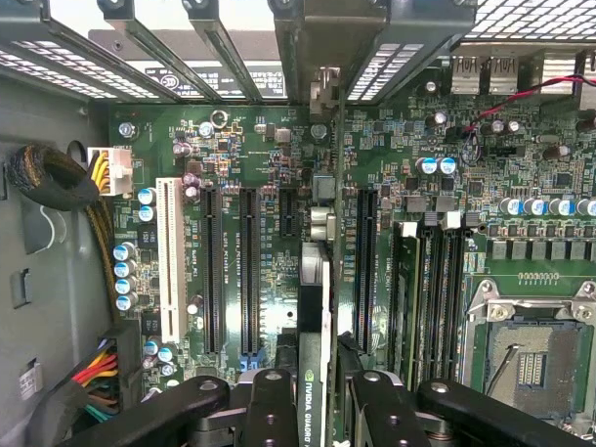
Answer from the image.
Which object, the surface at x=280, y=90 or the surface at x=198, y=204, has more distance to the camera?
The surface at x=198, y=204, by depth.
Is distance camera to the bare square processor socket at x=532, y=351 smaller than 3.5 in? Return a boolean.
false
quick q: the case at x=308, y=35 under 2 in from the cam? Return a boolean.
false
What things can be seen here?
Motherboard, graphics card, expansion slots, memory slots, processor socket, capacitors, cables, metal case, gripper
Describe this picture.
A black gripper reaches into an open computer case and is at a graphics card standing upright on a green motherboard.
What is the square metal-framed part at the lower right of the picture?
It is a CPU socket.
